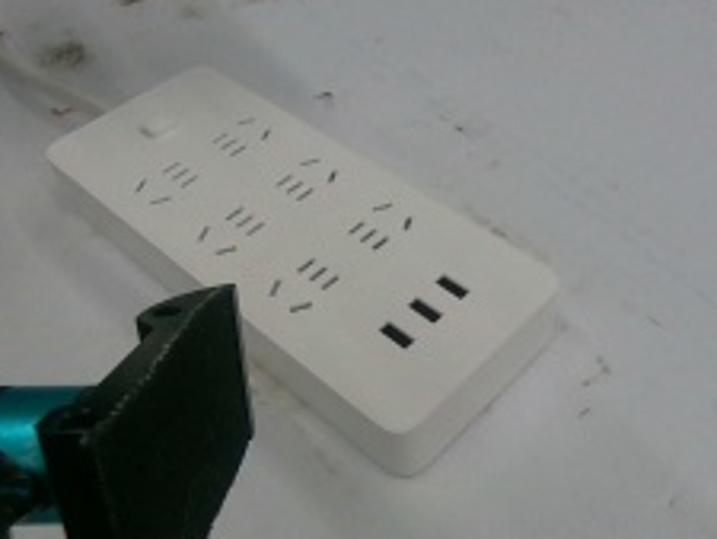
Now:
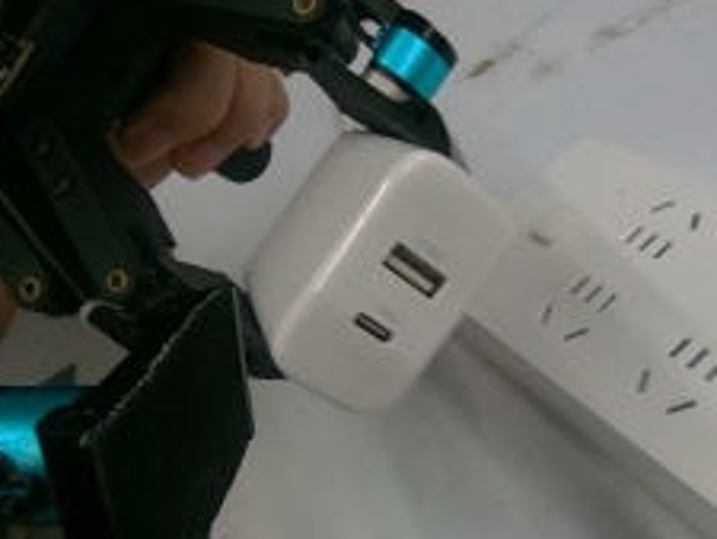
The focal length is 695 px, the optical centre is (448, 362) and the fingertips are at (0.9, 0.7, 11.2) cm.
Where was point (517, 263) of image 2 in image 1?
[126, 148]
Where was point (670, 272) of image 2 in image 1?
[242, 166]
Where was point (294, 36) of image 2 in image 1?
out of view
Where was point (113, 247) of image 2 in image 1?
out of view
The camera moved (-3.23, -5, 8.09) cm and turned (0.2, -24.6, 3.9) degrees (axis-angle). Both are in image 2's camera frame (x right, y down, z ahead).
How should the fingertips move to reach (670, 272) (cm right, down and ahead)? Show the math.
Same point in image 1: (242, 166)
Lens distortion: small
With the camera's turn undone = (242, 166) rotated by (-0.2, 24.6, -3.9) degrees = (534, 179)
Shift in x = 534 - 670 = -136 px
Pixels from centre = 534 - 448 = 86 px
Depth = (focal length * move right - pixels from centre * move ahead) / shift = (695 * (-3.23) - 86 * 8.09) / (-136) = (-2244.85 - 695.74) / (-136) = -2940.59 / (-136) = 21.6 cm
Right of the camera = (x - centre x) * depth / focal length = (670 - 448) * 21.6 / 695 = 6.9 cm
Down from the camera = (y - centre y) * depth / focal length = (272 - 362) * 21.6 / 695 = -2.8 cm
From the fingertips = (right, down, depth) - fingertips = (6.9, -2.8, 21.6) - (0.9, 0.7, 11.2) = (6.0, -3.5, 10.4) cm
Is that point where the fingertips would close? no
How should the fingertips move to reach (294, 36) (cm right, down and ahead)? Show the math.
Same point in image 1: out of view, so can't triangulate
Estimated depth: about 14.8 cm
Right of the camera = (x - centre x) * depth / focal length = (294 - 448) * 14.8 / 695 = -3.3 cm
Down from the camera = (y - centre y) * depth / focal length = (36 - 362) * 14.8 / 695 = -6.9 cm
From the fingertips = (right, down, depth) - fingertips = (-3.3, -6.9, 14.8) - (0.9, 0.7, 11.2) = (-4.2, -7.6, 3.6) cm
Is that point where the fingertips would close? no
